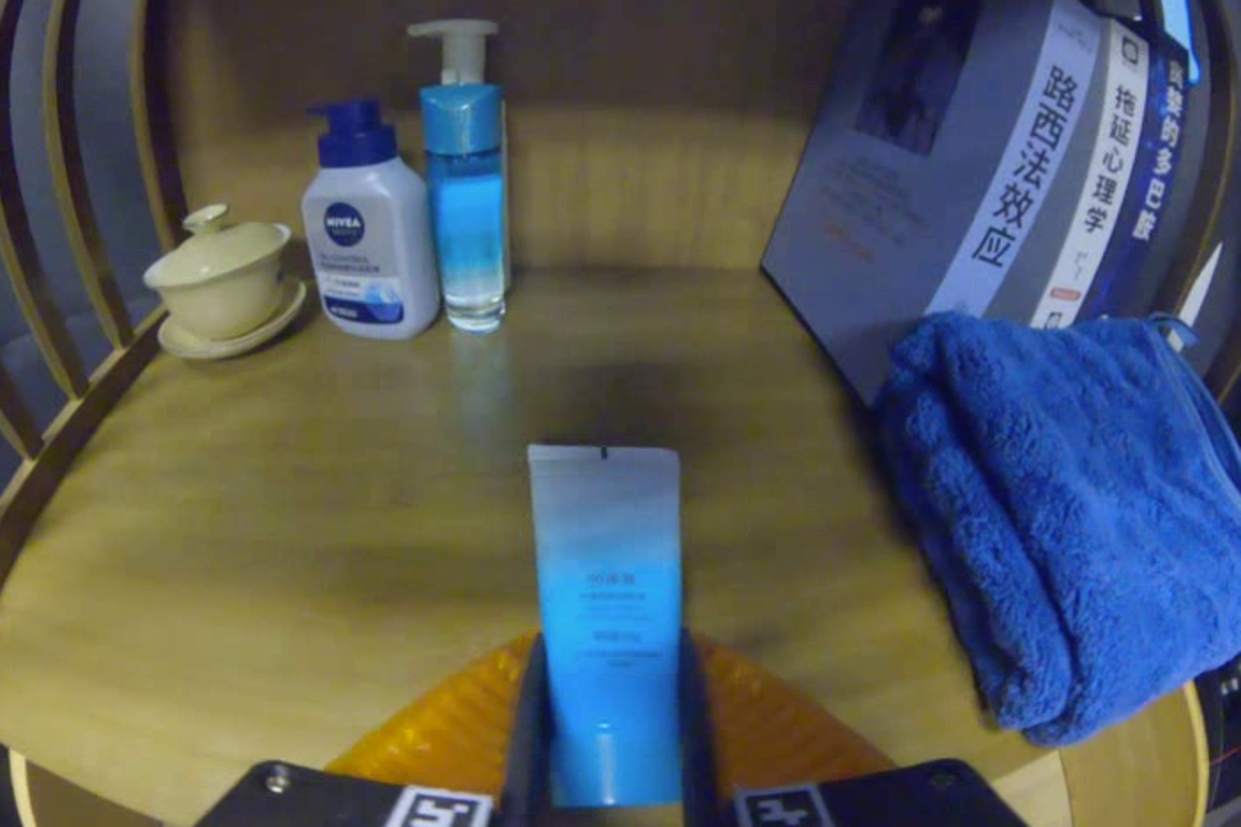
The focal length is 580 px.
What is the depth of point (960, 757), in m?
0.13
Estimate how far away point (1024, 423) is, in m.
0.15
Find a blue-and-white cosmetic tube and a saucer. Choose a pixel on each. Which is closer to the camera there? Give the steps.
Blue-and-white cosmetic tube: pixel (607, 582), depth ≈ 13.4 cm
Saucer: pixel (236, 341), depth ≈ 25.2 cm
Comparison: 13.4 < 25.2
Answer: blue-and-white cosmetic tube
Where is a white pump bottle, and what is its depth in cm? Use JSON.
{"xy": [370, 230], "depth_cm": 23.5}
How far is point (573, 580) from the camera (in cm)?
13.4
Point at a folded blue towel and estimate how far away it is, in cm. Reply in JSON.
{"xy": [1075, 511], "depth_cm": 12.6}
